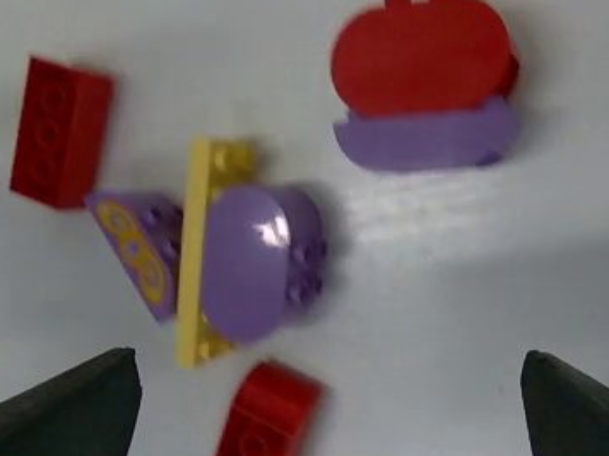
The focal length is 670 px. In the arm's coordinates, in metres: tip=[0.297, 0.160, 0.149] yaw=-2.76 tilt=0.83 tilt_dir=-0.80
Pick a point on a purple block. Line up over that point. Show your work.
Purple block: pixel (264, 253)
Where the gripper would land: (467, 294)
Gap right in the image ≈ -0.072 m
Gap up in the image ≈ 0.017 m
Image right, in the arm's axes = (cos(yaw), sin(yaw)) = (cos(-2.76), sin(-2.76)) = (-0.928, -0.372)
Image up, in the arm's axes = (-sin(yaw), cos(yaw)) = (0.372, -0.928)
Move = gap right · image right + gap up · image up = -0.072 · (-0.928, -0.372) + 0.017 · (0.372, -0.928) = (0.073, 0.011) m
New position = tip + move = (0.297, 0.160) + (0.073, 0.011) = (0.370, 0.171) m
Length of the move = √(0.073² + 0.011²) = 0.074 m
Lined up before the move (within 0.02 m)? 0.074 ≥ 0.02, so no
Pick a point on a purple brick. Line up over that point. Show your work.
Purple brick: pixel (139, 222)
Where the gripper would land: (467, 294)
Gap right in the image ≈ -0.130 m
Gap up in the image ≈ 0.028 m
Image right, in the arm's axes = (cos(yaw), sin(yaw)) = (cos(-2.76), sin(-2.76)) = (-0.928, -0.372)
Image up, in the arm's axes = (-sin(yaw), cos(yaw)) = (0.372, -0.928)
Move = gap right · image right + gap up · image up = -0.130 · (-0.928, -0.372) + 0.028 · (0.372, -0.928) = (0.131, 0.022) m
New position = tip + move = (0.297, 0.160) + (0.131, 0.022) = (0.428, 0.182) m
Length of the move = √(0.131² + 0.022²) = 0.133 m
Lined up before the move (within 0.02 m)? 0.133 ≥ 0.02, so no
